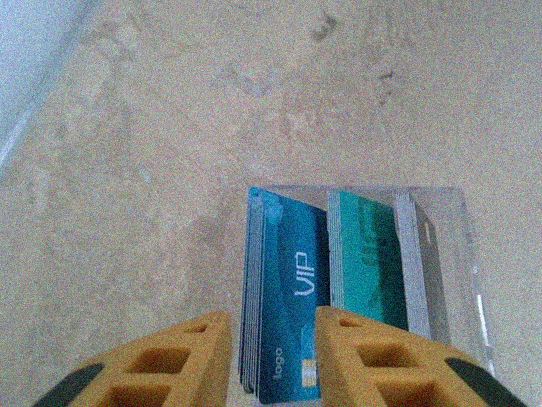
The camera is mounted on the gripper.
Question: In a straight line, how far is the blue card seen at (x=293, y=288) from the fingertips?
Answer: 6.0 centimetres

